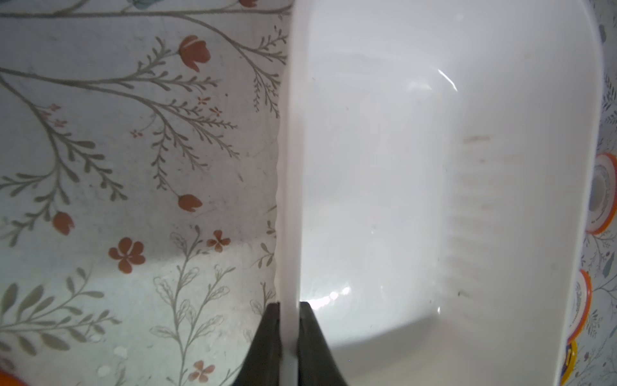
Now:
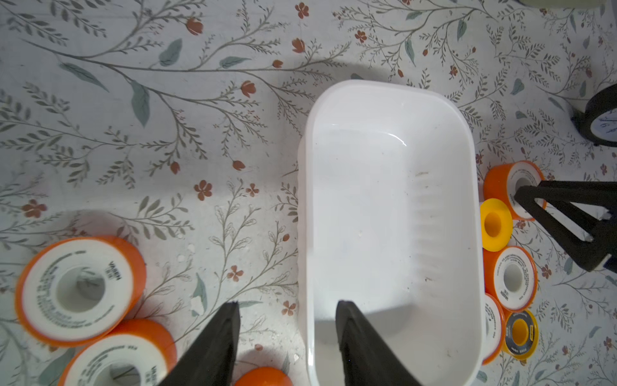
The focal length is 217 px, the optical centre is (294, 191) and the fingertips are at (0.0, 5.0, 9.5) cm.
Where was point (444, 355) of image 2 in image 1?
out of view
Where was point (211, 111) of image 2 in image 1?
[123, 105]
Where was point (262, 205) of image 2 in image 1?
[236, 263]
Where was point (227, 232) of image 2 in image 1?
[181, 315]
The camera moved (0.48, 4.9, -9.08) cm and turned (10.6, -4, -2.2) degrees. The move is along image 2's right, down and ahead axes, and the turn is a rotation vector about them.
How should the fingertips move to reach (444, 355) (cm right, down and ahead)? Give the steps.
Same point in image 1: out of view, so can't triangulate
Depth by eye ≈ 20.0 cm
Right of the camera ≈ 14.0 cm
Down from the camera ≈ 14.3 cm
From the fingertips = (right, down, depth) - fingertips = (14.0, 14.3, 20.0) - (0.0, 5.0, 9.5) = (14.0, 9.3, 10.5) cm
If I closed now, would that point be between the fingertips? no
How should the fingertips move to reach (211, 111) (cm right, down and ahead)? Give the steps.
Same point in image 1: (123, 105)
Lens distortion: small
With the camera's turn undone = (123, 105) rotated by (-10.6, 4, 2.2) degrees = (157, 146)
Disparity in x = 157 - 211 = -54 px
Pixels from centre = 157 - 294 = -137 px
Depth = (focal length * move right - pixels from centre * move ahead) / disparity = (217 * 0.48 - (-137) * (-9.08)) / (-54) = (104.16 - 1243.96) / (-54) = -1139.8 / (-54) = 21.1 cm
Right of the camera ≈ -8.0 cm
Down from the camera ≈ -7.2 cm
From the fingertips = (right, down, depth) - fingertips = (-8.0, -7.2, 21.1) - (0.0, 5.0, 9.5) = (-8.0, -12.2, 11.6) cm
If I closed now, would that point be between the fingertips? no
